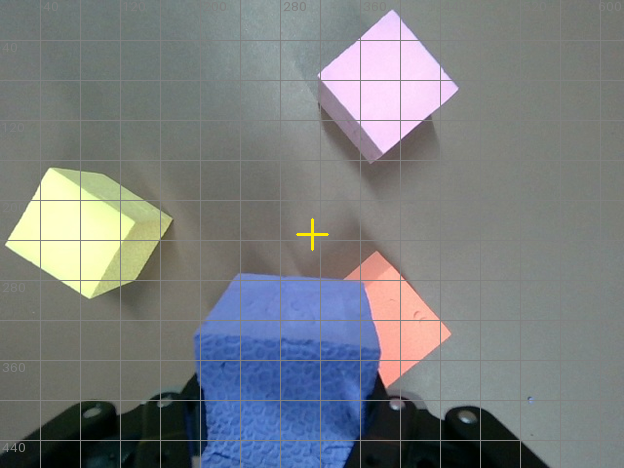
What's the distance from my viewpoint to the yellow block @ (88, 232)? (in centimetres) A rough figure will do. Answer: 24cm.
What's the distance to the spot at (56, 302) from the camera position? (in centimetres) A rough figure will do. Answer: 30cm.
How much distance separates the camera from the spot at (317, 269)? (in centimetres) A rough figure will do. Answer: 30cm.
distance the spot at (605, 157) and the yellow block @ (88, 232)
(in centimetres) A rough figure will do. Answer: 37cm.
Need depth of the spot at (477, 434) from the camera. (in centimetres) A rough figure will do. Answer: 10cm.
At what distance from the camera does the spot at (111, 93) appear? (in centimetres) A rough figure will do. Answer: 29cm.
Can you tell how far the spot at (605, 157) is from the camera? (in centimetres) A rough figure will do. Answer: 29cm.
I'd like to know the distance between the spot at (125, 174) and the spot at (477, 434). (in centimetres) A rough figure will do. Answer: 29cm.
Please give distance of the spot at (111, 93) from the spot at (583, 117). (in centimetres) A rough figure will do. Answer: 36cm.
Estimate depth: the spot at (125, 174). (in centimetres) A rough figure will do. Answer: 29cm.
